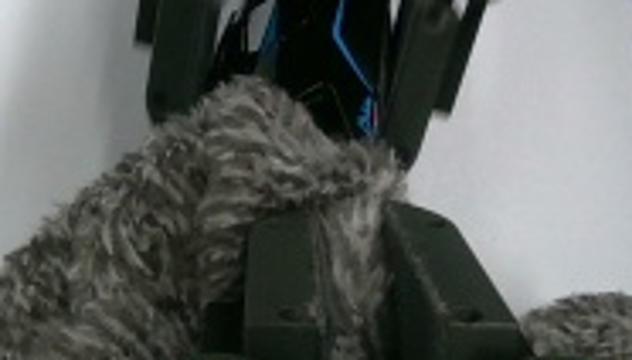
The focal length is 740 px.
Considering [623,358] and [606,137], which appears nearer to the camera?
[623,358]

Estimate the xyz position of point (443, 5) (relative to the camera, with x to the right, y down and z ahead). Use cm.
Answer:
(2.3, -3.1, 13.5)

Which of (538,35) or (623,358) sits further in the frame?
(538,35)

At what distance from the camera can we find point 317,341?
0.072 metres

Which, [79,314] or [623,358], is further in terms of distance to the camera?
[623,358]

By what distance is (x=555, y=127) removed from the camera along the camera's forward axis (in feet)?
0.707

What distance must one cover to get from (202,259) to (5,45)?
140mm

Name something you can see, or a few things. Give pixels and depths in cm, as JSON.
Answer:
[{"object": "grey furry cover", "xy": [124, 300], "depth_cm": 9.0}]

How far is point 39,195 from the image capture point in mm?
182

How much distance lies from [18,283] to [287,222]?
3.7 cm

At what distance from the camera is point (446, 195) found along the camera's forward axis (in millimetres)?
200

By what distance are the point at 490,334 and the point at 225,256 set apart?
3.2 centimetres

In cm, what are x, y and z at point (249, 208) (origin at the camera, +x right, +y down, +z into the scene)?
(-0.8, 0.4, 8.9)

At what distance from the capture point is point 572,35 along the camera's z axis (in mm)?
232

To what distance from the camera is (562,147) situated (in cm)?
21.3

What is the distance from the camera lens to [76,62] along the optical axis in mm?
201

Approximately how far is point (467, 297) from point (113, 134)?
13.6 centimetres

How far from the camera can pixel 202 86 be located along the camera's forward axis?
0.470ft
